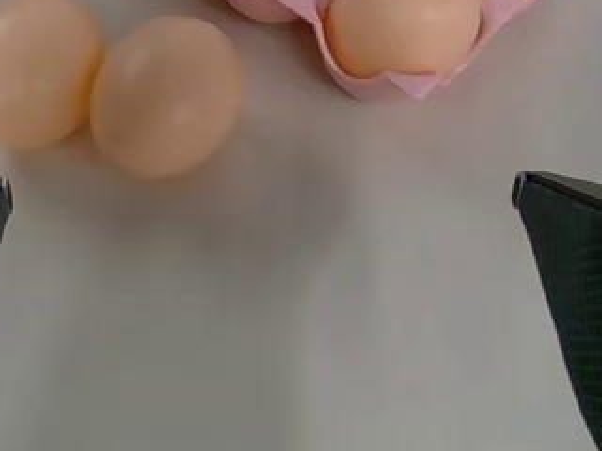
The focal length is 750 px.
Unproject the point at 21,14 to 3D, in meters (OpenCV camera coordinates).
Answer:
(-0.072, -0.055, 0.182)

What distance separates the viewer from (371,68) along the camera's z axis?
213 millimetres

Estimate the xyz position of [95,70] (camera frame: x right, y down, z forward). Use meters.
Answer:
(-0.055, -0.041, 0.192)

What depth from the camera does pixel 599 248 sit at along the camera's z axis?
87mm

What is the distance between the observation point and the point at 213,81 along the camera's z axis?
18.6cm

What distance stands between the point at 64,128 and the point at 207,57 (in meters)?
0.043

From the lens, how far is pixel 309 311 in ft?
0.639

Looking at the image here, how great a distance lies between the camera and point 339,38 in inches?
8.58

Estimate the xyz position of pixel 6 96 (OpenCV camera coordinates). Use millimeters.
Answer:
(-74, -32, 179)

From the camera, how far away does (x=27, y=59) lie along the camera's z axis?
0.179 metres

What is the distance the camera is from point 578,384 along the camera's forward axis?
0.094 meters

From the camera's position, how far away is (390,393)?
0.598 ft

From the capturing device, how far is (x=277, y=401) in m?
0.180
